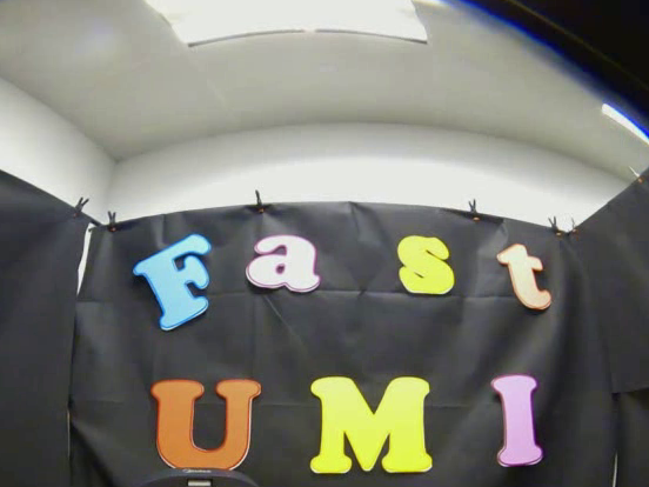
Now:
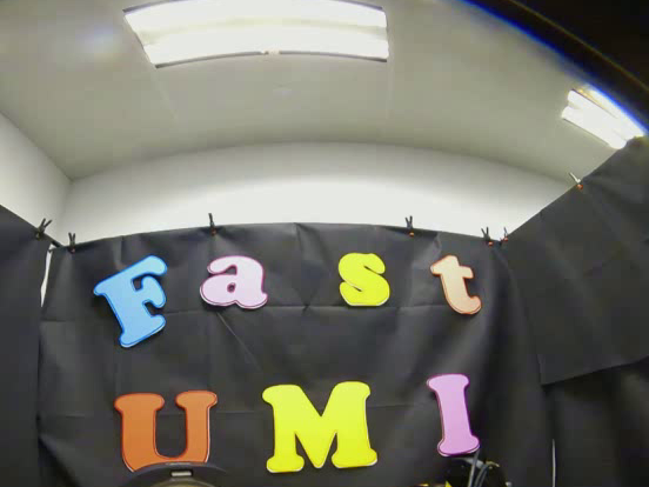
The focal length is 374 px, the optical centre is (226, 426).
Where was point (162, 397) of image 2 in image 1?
[202, 384]
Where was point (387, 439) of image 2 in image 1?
[444, 443]
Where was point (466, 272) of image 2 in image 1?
[535, 263]
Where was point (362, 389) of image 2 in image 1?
[421, 386]
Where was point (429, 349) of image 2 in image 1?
[495, 346]
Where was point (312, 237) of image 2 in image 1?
[368, 217]
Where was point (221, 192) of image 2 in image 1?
[273, 170]
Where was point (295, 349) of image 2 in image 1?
[349, 338]
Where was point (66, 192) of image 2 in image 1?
[110, 172]
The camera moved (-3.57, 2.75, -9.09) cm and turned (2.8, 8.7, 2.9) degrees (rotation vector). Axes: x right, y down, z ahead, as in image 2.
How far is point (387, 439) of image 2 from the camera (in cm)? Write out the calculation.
In image 1: (444, 443)
Lens distortion: too large to triangulate
Depth ~ 108.0 cm
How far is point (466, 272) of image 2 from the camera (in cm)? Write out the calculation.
In image 1: (535, 263)
Lens distortion: too large to triangulate
Depth ~ 108.9 cm
